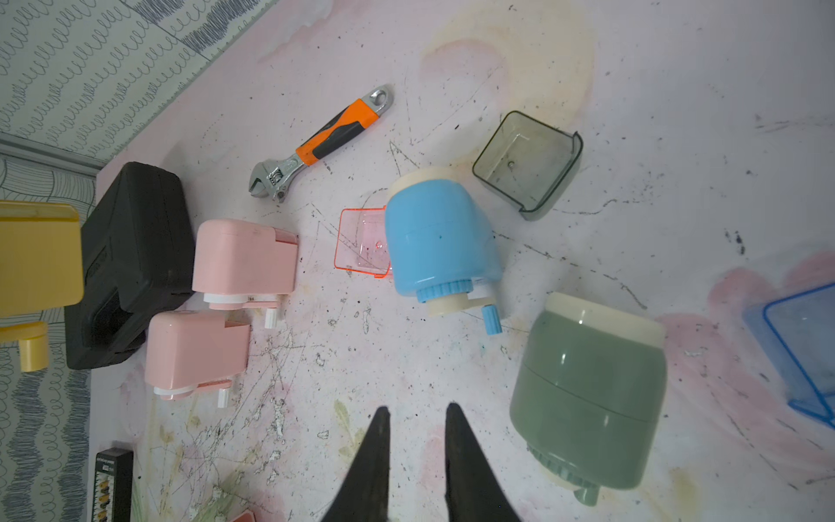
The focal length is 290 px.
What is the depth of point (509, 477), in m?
0.206
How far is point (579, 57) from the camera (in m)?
0.216
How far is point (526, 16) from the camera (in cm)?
23.7
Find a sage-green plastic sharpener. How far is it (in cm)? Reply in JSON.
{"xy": [592, 372], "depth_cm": 12.1}
